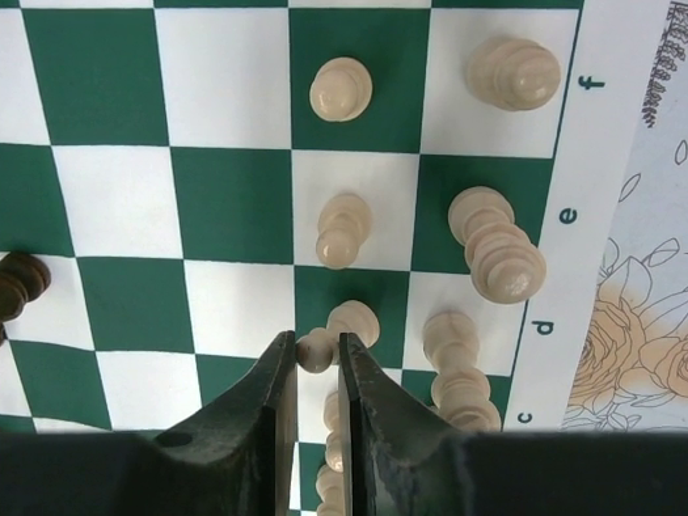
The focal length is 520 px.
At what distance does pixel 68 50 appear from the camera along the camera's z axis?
0.145 m

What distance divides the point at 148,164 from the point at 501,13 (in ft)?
0.352

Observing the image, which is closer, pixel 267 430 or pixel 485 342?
pixel 267 430

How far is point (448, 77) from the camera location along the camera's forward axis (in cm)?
14.1

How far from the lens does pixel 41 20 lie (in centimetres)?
14.2

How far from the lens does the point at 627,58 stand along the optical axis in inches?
5.36

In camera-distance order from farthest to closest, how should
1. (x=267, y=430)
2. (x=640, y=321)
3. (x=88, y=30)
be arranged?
1. (x=640, y=321)
2. (x=88, y=30)
3. (x=267, y=430)

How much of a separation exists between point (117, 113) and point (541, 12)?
12.0 cm

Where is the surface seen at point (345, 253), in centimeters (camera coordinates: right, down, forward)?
(0.0, -0.1, 13.4)

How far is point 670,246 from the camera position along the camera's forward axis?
0.155 m

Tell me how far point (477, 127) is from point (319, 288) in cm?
6.8

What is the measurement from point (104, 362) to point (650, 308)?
0.619ft

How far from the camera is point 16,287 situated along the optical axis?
15.9cm

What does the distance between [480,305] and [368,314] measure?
3.6cm

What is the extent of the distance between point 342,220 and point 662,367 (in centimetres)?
11.9

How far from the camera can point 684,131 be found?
0.143m

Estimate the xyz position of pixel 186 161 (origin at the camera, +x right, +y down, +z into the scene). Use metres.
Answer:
(-0.048, -0.029, 0.155)

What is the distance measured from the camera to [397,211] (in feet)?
0.513

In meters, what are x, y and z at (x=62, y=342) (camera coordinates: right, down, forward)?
(-0.105, 0.031, 0.184)

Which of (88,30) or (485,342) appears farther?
(485,342)

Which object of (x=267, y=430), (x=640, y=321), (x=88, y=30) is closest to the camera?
(x=267, y=430)

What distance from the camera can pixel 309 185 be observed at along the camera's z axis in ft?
0.508

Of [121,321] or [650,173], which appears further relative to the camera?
[121,321]
